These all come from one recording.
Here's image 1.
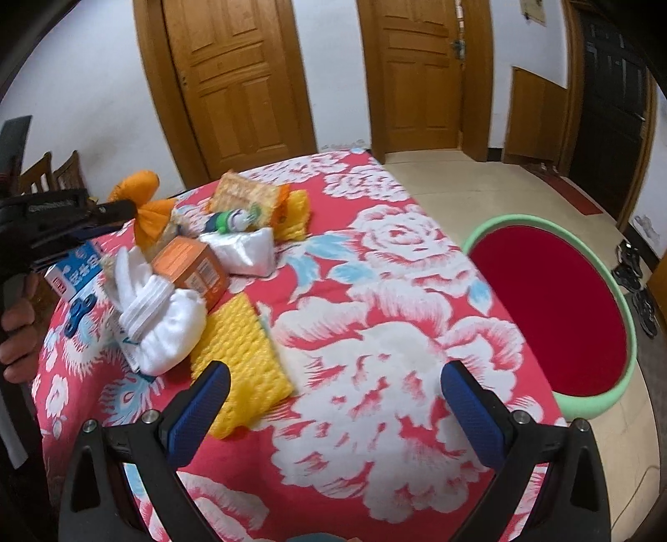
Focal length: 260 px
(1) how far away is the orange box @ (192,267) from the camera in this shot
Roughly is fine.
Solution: 160 mm.
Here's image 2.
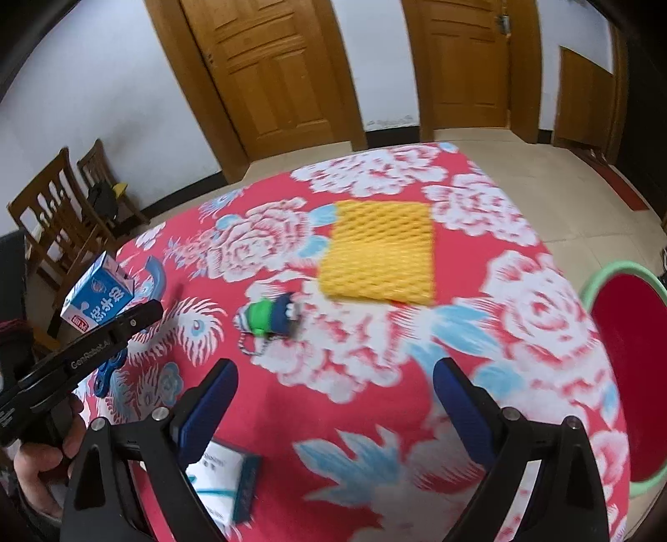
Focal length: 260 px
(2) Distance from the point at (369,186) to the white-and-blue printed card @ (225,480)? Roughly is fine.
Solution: 274 mm.
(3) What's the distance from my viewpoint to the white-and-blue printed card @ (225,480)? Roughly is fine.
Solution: 100 mm.
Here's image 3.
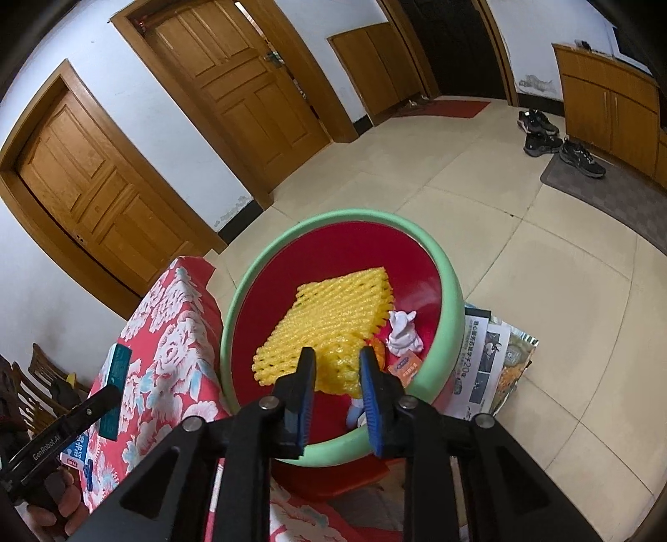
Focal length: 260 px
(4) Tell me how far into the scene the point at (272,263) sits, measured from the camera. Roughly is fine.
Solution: 301 mm.
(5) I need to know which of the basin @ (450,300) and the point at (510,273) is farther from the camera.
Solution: The point at (510,273).
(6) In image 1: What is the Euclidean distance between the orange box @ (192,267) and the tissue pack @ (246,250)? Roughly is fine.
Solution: 45 mm.
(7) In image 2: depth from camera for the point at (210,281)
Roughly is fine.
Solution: 223 mm.
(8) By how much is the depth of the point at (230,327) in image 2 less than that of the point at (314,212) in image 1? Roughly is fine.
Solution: 74 mm.
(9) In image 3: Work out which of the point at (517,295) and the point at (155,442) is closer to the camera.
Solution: The point at (155,442).
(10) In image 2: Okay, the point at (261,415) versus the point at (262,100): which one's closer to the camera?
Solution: The point at (261,415).
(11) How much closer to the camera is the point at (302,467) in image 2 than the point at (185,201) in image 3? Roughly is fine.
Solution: 1278 mm.
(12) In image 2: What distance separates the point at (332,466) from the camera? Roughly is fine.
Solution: 114 mm.
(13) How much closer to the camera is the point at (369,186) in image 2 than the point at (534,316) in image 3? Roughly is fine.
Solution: 299 mm.
